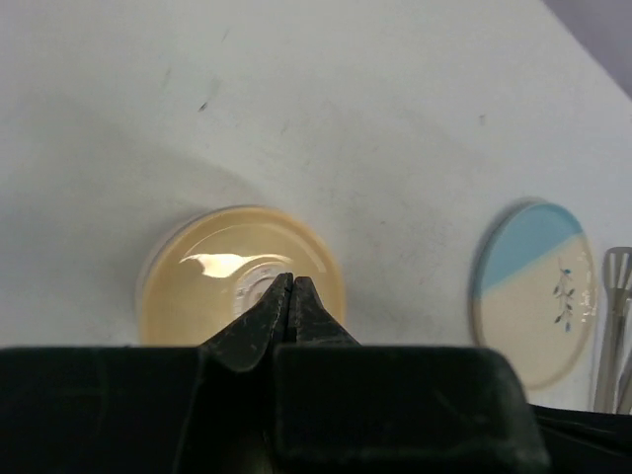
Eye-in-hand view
Question: Which sits in front relative to the camera, pixel (410, 232) or pixel (48, 77)?
Answer: pixel (48, 77)

Question: Which has the larger distance to the camera, pixel (610, 194) or pixel (483, 66)?
Answer: pixel (610, 194)

Question: I'm wondering how far pixel (610, 194) is from pixel (483, 66). [mm] Just the number.
Answer: 273

